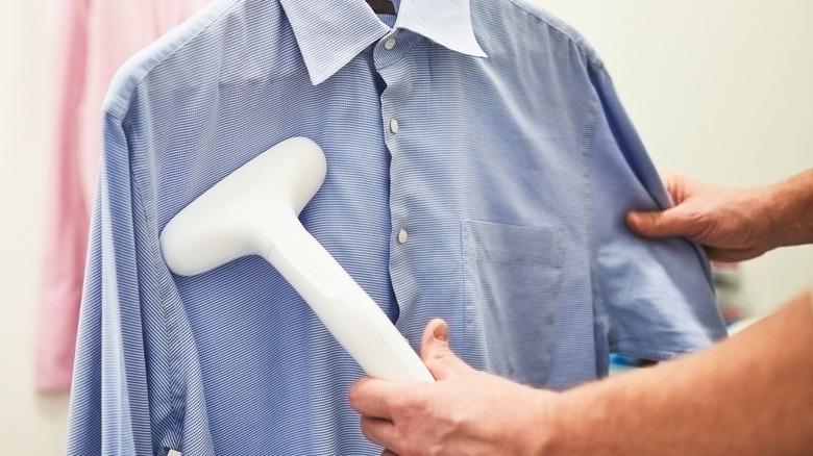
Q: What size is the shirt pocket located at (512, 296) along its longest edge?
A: about 151 mm
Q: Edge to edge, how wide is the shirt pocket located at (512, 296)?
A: about 88 mm
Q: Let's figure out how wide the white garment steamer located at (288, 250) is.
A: about 142 mm
